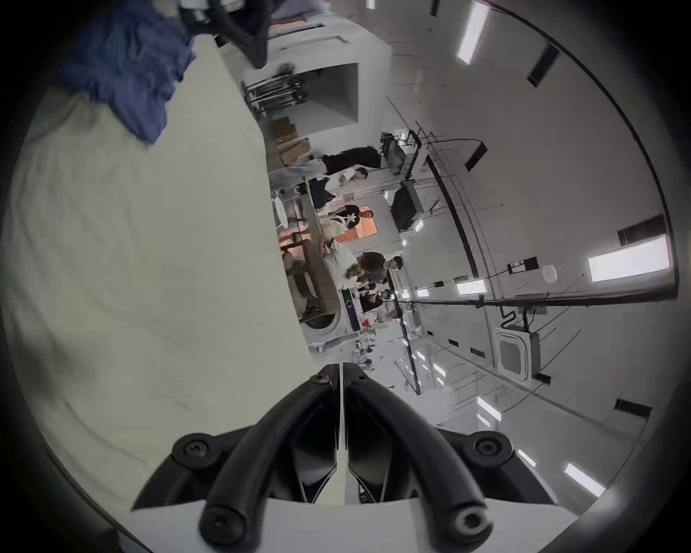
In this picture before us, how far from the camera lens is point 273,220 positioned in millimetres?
968

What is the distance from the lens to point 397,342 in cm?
819.3

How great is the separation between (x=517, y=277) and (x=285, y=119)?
786.6 cm

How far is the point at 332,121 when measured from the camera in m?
4.656

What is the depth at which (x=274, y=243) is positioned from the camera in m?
0.887

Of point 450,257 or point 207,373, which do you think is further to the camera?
point 450,257

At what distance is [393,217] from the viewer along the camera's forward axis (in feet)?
23.593

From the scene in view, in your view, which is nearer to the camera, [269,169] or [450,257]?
[269,169]

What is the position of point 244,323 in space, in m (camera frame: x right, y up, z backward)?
(-0.245, -0.114, -0.448)

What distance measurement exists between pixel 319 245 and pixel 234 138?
1.112 m

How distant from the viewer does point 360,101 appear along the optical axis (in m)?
3.930

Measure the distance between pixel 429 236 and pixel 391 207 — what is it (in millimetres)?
2832

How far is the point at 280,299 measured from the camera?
2.539 ft

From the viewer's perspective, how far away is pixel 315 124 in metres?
4.659

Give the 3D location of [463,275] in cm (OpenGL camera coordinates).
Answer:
(466.4, 5.0, -721.7)

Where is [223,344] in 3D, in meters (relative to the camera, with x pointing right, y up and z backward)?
(-0.240, -0.133, -0.342)

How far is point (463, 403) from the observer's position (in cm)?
559.0

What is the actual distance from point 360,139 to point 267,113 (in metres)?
2.893

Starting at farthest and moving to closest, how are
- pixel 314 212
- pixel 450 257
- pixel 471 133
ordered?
pixel 450 257
pixel 471 133
pixel 314 212

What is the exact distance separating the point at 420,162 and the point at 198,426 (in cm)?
561.7

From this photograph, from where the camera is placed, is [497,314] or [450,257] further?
[450,257]

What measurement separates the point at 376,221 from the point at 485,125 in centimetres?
488.6

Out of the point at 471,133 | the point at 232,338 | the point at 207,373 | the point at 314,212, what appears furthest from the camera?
the point at 471,133
